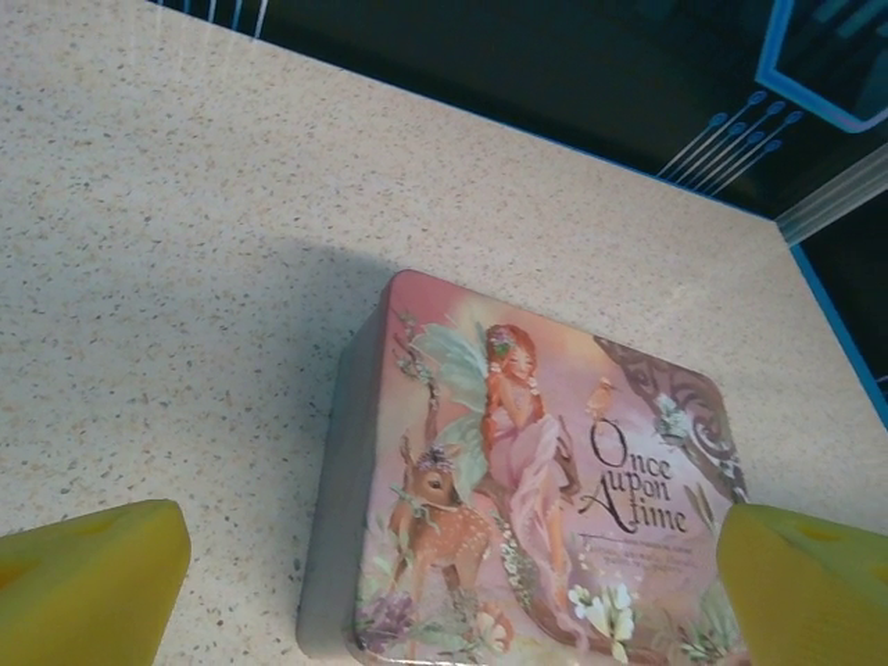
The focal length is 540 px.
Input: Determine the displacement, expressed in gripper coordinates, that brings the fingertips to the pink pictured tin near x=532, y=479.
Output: 0.038 metres right, then 0.106 metres down, then 0.130 metres forward.
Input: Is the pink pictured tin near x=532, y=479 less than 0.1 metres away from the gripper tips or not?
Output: No.
